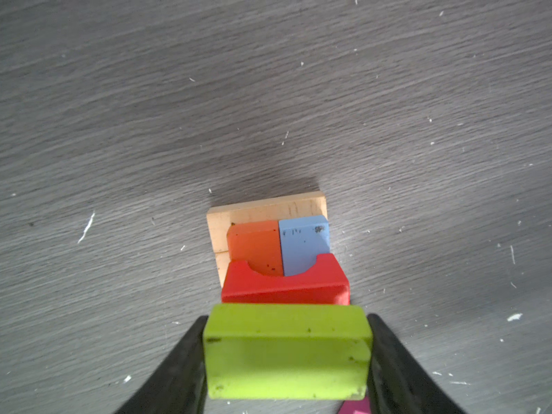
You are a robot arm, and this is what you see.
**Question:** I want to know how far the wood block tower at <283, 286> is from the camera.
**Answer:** around 11.0 centimeters

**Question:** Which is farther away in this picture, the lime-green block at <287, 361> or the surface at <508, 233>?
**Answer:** the surface at <508, 233>

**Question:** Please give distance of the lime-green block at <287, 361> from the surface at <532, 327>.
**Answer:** around 25.0 centimeters

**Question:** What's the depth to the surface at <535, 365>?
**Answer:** around 20.7 centimeters

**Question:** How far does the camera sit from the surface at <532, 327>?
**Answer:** around 19.6 centimeters

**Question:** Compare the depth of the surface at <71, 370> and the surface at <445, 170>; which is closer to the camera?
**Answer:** the surface at <445, 170>

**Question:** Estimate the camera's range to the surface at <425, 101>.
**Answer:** around 14.6 centimeters

